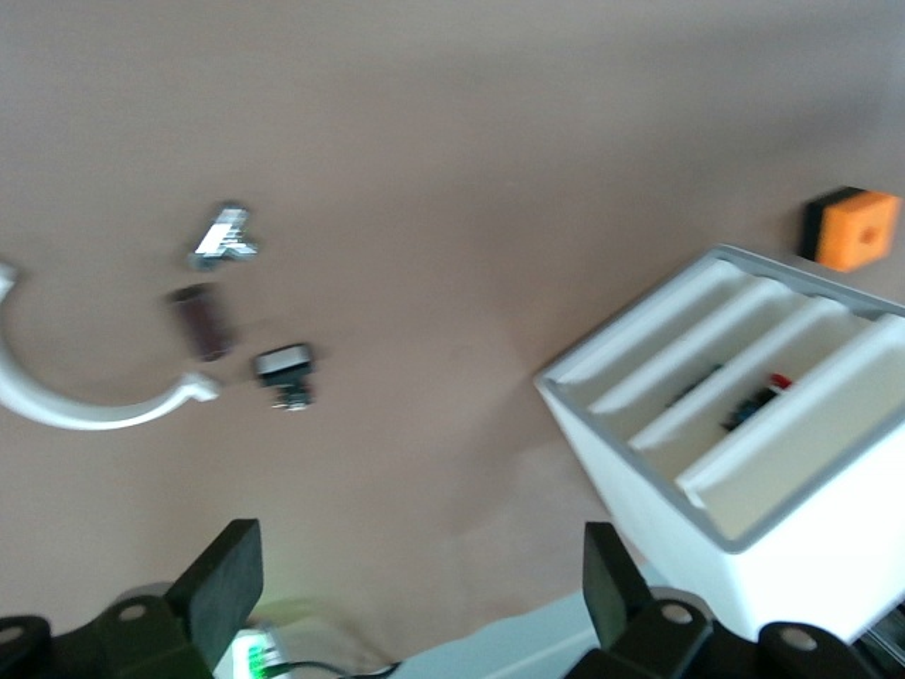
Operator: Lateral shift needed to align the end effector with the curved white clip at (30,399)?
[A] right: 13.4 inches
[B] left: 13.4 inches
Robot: B
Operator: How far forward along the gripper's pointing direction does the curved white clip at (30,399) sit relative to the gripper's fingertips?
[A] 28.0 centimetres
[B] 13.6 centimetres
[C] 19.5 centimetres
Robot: A
